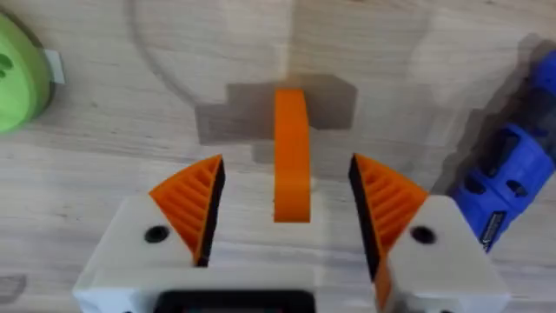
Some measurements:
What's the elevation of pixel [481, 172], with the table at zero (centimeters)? It's 2.7 cm up.
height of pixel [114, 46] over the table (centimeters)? It's 0.0 cm up.
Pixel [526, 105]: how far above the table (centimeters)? Its height is 2.2 cm.
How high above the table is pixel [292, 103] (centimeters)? Its height is 2.5 cm.
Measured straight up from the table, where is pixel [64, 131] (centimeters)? Its height is 0.0 cm.
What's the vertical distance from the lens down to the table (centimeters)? It's 20.8 cm up.
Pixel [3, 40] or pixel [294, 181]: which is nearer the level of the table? Pixel [3, 40] is lower.
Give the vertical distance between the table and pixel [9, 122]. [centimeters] It's 2.1 cm up.
